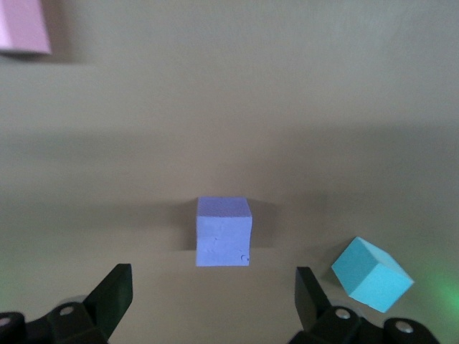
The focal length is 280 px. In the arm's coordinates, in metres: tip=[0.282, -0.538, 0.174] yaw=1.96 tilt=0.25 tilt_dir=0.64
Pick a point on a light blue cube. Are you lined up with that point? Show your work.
Light blue cube: pixel (373, 273)
Spot straight below the gripper: (213, 178)
Error right in the image ≈ 0.187 m
Error up in the image ≈ -0.110 m
Image right, in the arm's axes = (cos(yaw), sin(yaw)) = (cos(1.96), sin(1.96)) = (-0.379, 0.925)
Image up, in the arm's axes = (-sin(yaw), cos(yaw)) = (-0.925, -0.379)
Move = error right × image right + error up × image up = 0.187 × (-0.379, 0.925) + (-0.110) × (-0.925, -0.379) = (0.031, 0.215) m
Goal = tip + move = (0.282, -0.538) + (0.031, 0.215) = (0.313, -0.323) m
Length of the move = √(0.031² + 0.215²) = 0.217 m
Lined up (within 0.02 m)? 0.217 ≥ 0.02, so no
